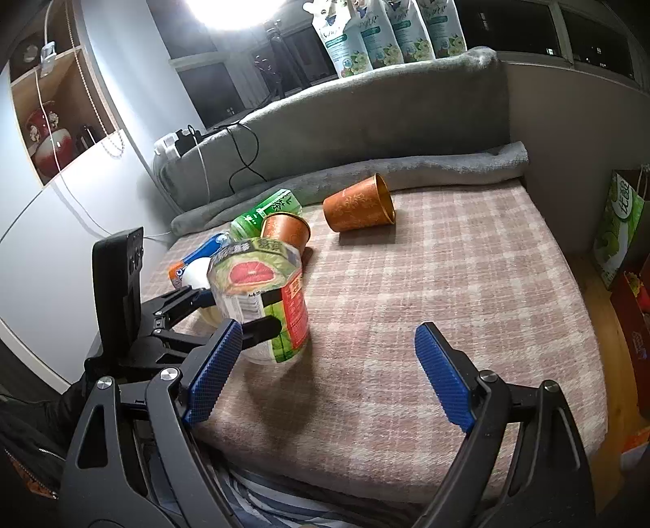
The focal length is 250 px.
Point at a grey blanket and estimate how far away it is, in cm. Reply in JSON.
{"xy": [502, 163], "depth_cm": 28.1}
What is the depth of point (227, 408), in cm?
20.9
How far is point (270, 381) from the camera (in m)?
0.221
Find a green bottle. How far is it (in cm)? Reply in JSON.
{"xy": [247, 226], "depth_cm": 37.3}
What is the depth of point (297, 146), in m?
0.432
